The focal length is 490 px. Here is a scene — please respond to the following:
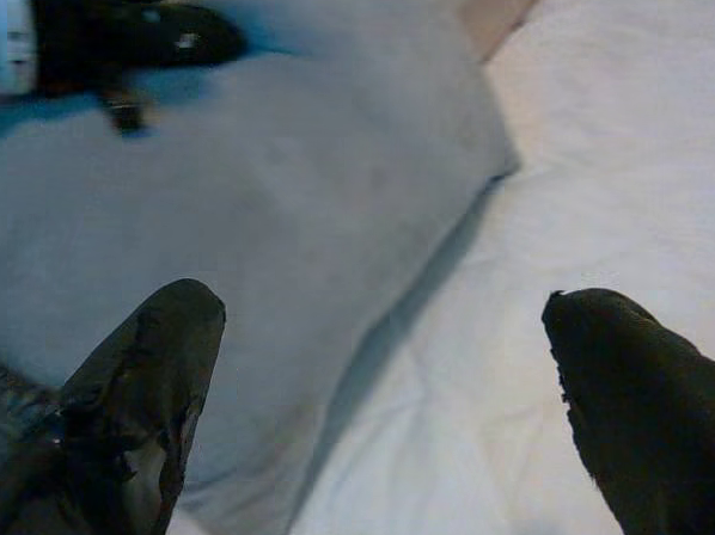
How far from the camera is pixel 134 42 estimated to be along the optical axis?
0.232 meters

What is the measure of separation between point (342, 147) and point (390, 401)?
0.497ft

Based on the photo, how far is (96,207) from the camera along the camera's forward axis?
0.216m

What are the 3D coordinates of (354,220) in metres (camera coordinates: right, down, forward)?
(-0.002, -0.027, 0.281)

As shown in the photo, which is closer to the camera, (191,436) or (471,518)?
(191,436)

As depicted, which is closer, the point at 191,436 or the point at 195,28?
the point at 191,436

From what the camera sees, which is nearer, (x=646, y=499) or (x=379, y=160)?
(x=646, y=499)

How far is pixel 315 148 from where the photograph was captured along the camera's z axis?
27.2 cm

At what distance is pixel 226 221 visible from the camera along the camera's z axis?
237 mm

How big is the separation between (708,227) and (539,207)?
0.110 m

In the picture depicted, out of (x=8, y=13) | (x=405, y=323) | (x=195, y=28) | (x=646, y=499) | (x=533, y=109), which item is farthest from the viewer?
(x=533, y=109)

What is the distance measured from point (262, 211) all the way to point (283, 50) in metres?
0.102

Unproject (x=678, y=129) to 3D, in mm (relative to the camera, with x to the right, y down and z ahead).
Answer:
(277, -119, 418)

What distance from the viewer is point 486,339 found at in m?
0.298

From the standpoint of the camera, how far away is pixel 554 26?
2.204 feet

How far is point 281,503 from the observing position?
0.255 meters

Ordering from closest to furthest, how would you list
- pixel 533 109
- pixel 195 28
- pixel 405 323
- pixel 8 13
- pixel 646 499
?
pixel 646 499
pixel 8 13
pixel 195 28
pixel 405 323
pixel 533 109

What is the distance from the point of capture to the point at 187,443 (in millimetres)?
81

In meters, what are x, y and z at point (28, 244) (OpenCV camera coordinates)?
(-0.142, -0.010, 0.206)

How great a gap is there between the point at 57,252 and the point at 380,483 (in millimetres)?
190

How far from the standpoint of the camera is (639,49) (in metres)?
0.553

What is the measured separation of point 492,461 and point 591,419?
0.174m

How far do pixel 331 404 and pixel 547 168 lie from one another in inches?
10.97
